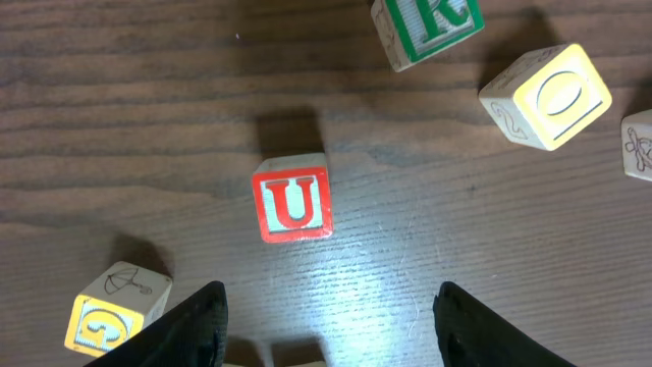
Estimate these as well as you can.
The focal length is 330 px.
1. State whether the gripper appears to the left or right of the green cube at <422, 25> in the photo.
left
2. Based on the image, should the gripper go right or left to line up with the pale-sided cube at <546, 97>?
right
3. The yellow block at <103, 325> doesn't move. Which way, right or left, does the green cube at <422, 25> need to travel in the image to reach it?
left
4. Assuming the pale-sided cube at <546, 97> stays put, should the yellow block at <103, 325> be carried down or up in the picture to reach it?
up
